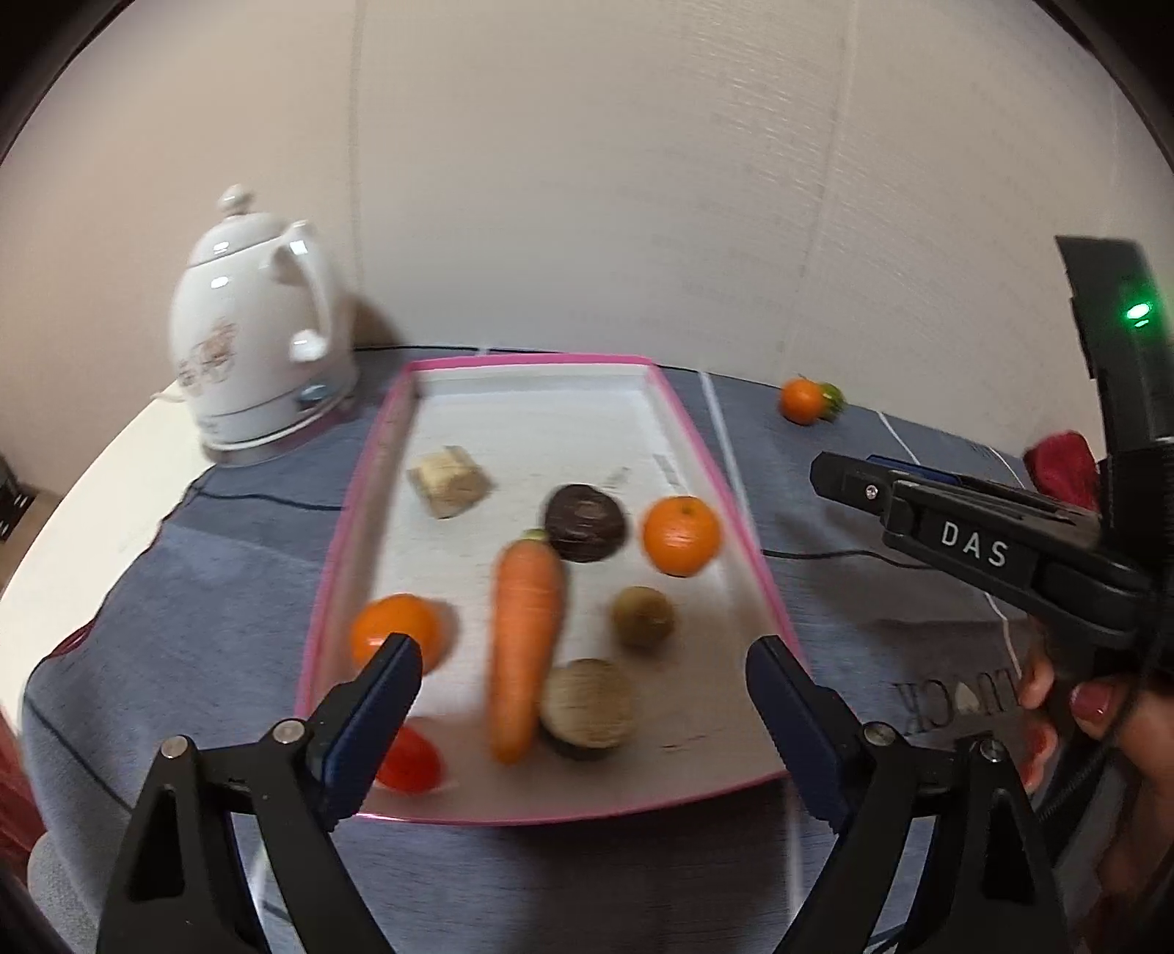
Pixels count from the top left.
I'm about to grab the small orange seen at (682, 531). How wide is it?
Answer:
The real width of the small orange seen at (682, 531) is roughly 3.7 centimetres.
How far is the white kettle seen at (263, 312) located from the pink-rimmed tray seen at (544, 422)?
Answer:
The direct distance between the white kettle seen at (263, 312) and the pink-rimmed tray seen at (544, 422) works out to 20.8 centimetres.
